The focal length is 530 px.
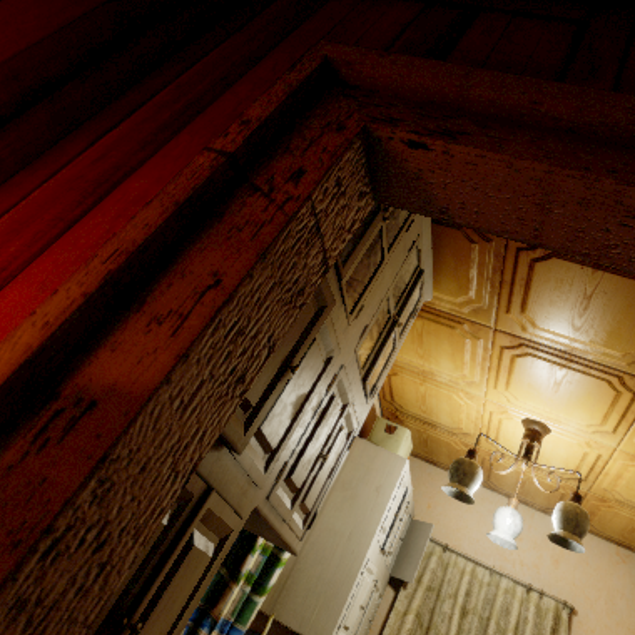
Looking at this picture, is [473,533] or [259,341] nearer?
[259,341]

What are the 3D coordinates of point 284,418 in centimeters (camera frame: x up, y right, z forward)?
(-27, -8, 161)

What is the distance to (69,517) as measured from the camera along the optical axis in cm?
73

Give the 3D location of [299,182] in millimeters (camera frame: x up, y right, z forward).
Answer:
(249, -28, 967)

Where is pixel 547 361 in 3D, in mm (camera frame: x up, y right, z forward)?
(-235, 1250, 2805)

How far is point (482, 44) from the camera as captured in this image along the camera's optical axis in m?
1.26

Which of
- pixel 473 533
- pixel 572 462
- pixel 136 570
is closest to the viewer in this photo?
pixel 136 570

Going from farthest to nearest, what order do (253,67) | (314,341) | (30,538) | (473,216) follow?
(314,341)
(253,67)
(473,216)
(30,538)

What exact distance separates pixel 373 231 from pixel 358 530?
2.44 meters

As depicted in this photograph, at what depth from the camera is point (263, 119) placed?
39.7 inches

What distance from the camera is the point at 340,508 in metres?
3.66

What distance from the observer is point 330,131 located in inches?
41.0

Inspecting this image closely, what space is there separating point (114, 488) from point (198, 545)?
26.9 inches

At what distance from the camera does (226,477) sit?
1.45m

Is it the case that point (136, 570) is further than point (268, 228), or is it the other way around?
point (136, 570)

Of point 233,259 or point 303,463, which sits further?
point 303,463

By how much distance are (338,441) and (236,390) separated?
1254 mm

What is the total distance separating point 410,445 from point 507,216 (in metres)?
3.30

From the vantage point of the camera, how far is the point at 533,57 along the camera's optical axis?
3.91 feet

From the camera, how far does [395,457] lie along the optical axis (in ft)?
12.3

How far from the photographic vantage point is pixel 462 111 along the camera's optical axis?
1011 mm

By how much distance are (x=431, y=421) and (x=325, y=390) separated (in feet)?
8.56

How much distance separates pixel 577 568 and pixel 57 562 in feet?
15.2
